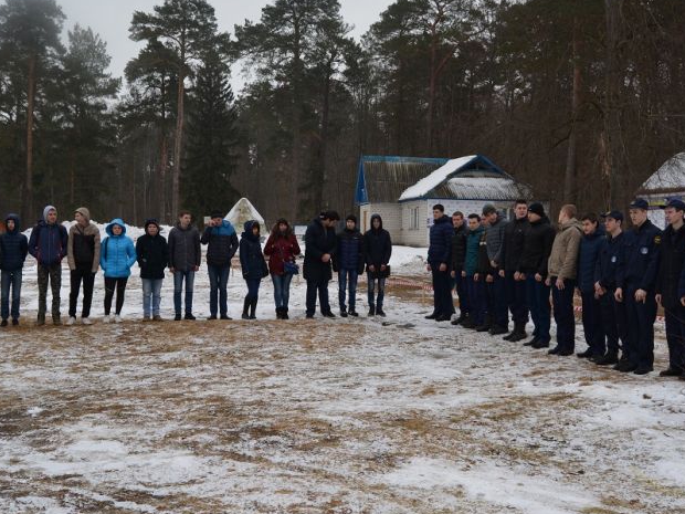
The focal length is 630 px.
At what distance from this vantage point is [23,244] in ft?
31.2

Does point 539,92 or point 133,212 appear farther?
point 133,212

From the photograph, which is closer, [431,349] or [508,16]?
[431,349]

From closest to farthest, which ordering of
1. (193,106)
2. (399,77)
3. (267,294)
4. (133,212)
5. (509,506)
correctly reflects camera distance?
(509,506) < (267,294) < (193,106) < (399,77) < (133,212)

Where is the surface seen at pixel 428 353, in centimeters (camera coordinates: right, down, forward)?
(107, 120, 803)

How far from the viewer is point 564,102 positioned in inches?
744

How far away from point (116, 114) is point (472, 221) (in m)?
36.4

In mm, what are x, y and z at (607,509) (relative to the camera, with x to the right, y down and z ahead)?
(1405, 1340, 3468)

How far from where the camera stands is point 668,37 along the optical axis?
11.9 m

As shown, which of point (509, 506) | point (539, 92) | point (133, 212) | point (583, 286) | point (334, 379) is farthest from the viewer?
point (133, 212)

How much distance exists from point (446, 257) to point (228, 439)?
267 inches

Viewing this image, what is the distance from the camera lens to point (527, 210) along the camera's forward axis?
8717 mm

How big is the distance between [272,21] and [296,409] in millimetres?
36016

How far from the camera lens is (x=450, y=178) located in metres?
32.4

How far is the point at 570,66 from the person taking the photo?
15.6m

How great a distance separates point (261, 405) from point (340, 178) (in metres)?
46.1

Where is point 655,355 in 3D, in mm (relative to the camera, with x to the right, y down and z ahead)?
(3968, 1244, 8257)

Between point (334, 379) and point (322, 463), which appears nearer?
point (322, 463)

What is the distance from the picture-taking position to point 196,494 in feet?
11.3

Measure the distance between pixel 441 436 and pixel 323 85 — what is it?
36.8 meters

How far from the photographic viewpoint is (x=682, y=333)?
6.50 metres

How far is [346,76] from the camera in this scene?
39.7 m

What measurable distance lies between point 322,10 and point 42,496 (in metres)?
38.1
